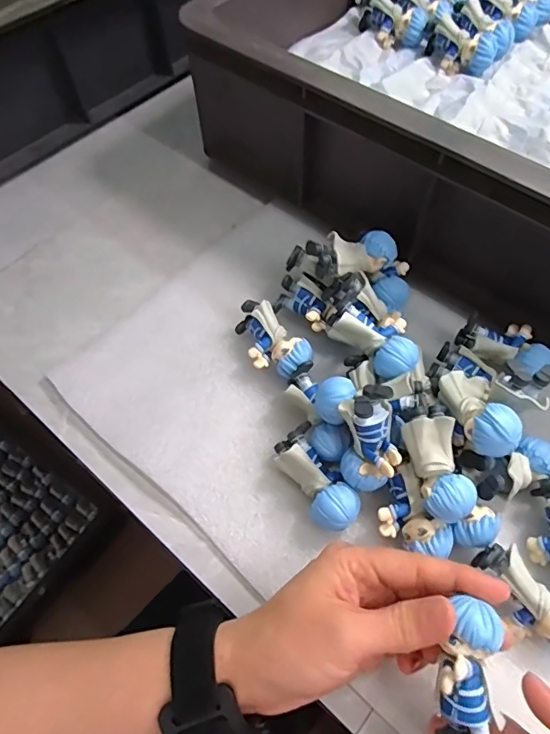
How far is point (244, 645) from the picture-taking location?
22.8 centimetres

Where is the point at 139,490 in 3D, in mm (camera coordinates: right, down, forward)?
(-84, 77, 314)

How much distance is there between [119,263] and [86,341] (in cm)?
7.8

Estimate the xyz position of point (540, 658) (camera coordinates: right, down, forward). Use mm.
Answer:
(142, 155, 263)

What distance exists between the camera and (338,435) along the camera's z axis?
29.8cm

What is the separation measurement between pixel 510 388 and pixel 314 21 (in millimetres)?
378

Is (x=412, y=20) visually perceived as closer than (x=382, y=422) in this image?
No

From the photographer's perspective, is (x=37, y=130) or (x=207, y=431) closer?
(x=207, y=431)

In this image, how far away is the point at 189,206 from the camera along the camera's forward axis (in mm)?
440

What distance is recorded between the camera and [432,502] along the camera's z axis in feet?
0.857

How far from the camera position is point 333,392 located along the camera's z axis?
286mm

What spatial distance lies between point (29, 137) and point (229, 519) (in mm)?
399

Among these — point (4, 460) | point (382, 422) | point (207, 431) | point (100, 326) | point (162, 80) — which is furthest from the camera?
point (4, 460)

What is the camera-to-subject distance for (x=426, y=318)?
36.6cm

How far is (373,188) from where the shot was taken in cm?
42.4

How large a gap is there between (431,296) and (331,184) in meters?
0.127

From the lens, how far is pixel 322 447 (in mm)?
302

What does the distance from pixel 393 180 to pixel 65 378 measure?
304 mm

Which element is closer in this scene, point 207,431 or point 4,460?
point 207,431

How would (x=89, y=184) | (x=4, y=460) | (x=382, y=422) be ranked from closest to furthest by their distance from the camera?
(x=382, y=422) < (x=89, y=184) < (x=4, y=460)

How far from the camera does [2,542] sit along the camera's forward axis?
0.967 m

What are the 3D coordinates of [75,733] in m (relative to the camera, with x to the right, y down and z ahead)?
(-0.090, 0.166, 0.229)
